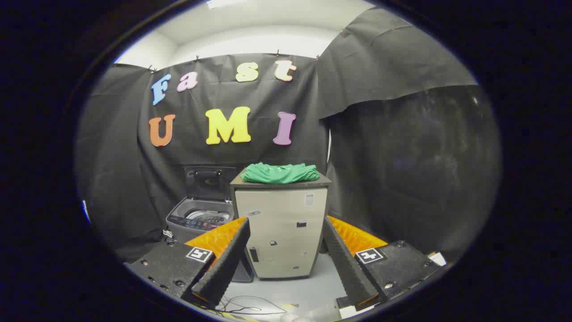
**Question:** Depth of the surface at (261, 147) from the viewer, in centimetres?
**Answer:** The surface at (261, 147) sits about 108.6 cm away.

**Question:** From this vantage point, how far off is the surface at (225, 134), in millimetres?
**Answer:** Roughly 1008 mm from the viewpoint.

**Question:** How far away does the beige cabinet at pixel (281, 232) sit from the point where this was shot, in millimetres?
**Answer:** Depth: 538 mm.

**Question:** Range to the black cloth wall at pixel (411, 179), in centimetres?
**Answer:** That's 44.2 cm.

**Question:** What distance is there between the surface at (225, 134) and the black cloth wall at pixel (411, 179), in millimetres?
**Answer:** Close to 1199 mm.

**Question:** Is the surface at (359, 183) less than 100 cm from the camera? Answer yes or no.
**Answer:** yes

